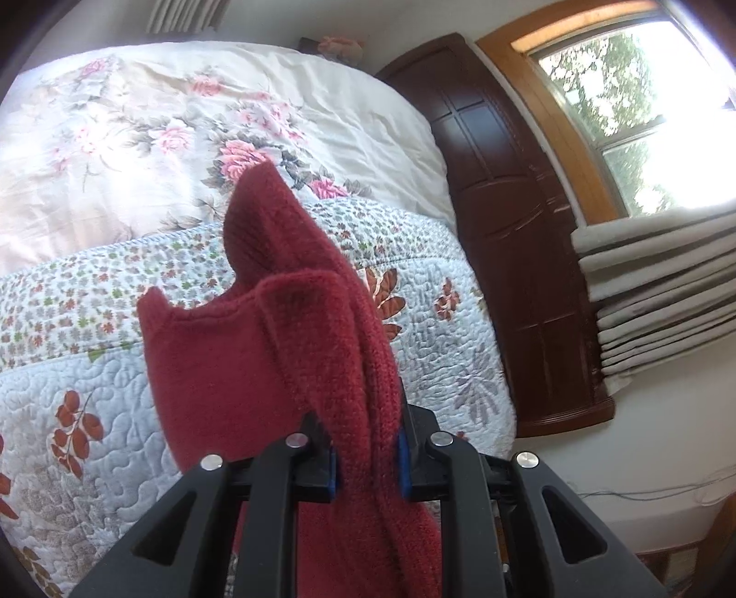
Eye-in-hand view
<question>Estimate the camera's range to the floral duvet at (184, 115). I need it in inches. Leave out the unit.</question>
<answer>17.9</answer>
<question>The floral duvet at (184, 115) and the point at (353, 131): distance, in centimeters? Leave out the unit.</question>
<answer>48.7</answer>
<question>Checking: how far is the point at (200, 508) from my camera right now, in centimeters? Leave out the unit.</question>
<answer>4.6</answer>
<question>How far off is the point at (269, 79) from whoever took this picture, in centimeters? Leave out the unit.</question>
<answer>59.3</answer>
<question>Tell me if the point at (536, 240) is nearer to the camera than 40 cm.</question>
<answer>nope</answer>
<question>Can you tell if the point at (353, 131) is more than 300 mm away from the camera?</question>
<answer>yep</answer>
